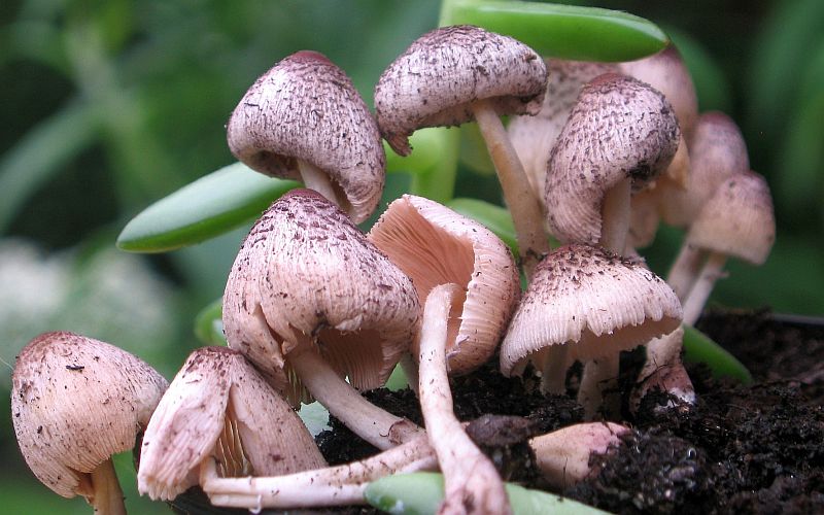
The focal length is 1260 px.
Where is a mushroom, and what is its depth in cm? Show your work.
Pixel: (320, 311)
Edge pixels: (269, 208), (390, 445)
Apparent size = sqrt((390 - 269)^2 + (445 - 208)^2) = 266 px
Physical size ≈ 4.2 cm
Depth = focal length * physical size / apparent size = 1260 * 4.2 / 266 = 19.9 cm
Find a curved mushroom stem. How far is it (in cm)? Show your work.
Pixel: (315, 480)
Edge pixels: (210, 499), (437, 461)
Apparent size = sqrt((437 - 210)^2 + (499 - 461)^2) = 230 px
Physical size ≈ 3.4 cm
Depth = focal length * physical size / apparent size = 1260 * 3.4 / 230 = 18.6 cm
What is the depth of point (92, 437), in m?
0.200
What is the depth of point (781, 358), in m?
0.285
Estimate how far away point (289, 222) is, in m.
0.198
